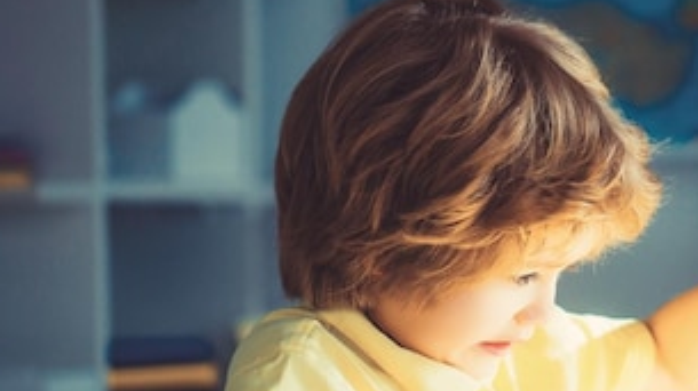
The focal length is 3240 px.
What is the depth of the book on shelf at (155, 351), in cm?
351.9
